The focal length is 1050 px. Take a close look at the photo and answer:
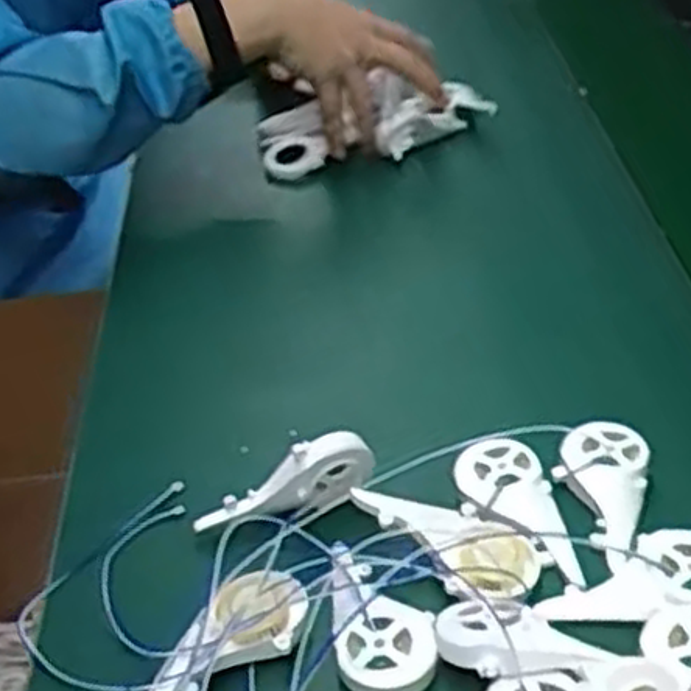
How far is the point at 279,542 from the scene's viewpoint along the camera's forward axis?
49.4cm

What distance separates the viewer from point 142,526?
1.765ft

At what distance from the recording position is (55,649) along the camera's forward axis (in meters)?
0.482

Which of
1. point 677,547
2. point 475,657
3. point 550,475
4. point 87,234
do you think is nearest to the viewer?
point 475,657

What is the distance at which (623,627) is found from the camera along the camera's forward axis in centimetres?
46.8

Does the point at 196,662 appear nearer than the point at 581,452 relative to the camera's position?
Yes

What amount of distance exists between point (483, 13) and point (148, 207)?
0.529 meters

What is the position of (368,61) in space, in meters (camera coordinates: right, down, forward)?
(0.018, -0.221, 0.835)

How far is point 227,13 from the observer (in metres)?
0.788

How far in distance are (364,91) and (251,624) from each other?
0.515m

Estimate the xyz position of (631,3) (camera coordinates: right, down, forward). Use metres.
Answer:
(0.388, -0.463, 1.463)

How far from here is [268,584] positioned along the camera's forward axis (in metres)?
0.482

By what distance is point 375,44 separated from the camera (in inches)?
32.81

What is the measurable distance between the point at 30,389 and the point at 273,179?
0.309m

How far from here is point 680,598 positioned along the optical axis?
0.463 m

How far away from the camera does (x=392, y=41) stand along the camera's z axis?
2.765 feet

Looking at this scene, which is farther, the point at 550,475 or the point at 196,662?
the point at 550,475

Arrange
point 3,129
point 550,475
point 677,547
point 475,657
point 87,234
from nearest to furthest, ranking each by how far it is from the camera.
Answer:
point 475,657 < point 677,547 < point 550,475 < point 3,129 < point 87,234

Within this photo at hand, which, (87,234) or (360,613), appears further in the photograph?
(87,234)

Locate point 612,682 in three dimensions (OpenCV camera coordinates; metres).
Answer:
(0.106, 0.134, 0.409)

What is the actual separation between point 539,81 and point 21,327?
20.84 inches

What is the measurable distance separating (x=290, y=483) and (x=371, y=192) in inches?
14.71
